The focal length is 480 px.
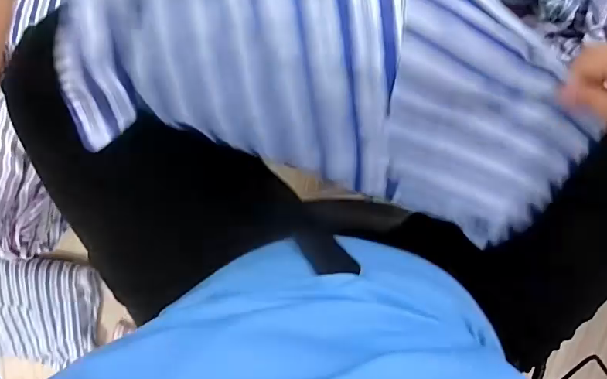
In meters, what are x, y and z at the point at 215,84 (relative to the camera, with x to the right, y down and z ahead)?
(-0.057, -0.069, 0.303)

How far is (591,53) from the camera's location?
29.4 centimetres

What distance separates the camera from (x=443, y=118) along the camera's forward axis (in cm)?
32.4

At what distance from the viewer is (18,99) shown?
0.340m

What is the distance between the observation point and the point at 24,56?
12.94 inches

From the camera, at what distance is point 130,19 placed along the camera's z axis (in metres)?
0.283

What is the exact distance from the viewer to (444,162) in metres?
0.338

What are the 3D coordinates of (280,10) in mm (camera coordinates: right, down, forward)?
(-13, -110, 278)

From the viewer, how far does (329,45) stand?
0.289 metres

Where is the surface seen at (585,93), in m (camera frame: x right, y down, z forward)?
(0.212, -0.075, 0.307)

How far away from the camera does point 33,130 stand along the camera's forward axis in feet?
1.157

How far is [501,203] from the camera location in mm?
353
